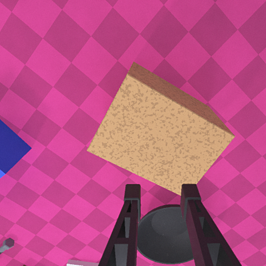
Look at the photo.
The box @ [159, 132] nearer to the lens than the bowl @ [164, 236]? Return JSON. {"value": true}
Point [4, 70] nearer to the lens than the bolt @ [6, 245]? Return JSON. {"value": true}
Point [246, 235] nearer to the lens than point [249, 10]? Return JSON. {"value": false}
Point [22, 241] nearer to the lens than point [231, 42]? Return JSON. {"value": false}
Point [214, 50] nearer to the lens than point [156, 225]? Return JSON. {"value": true}
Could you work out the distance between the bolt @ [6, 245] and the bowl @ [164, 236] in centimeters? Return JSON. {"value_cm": 26.3}
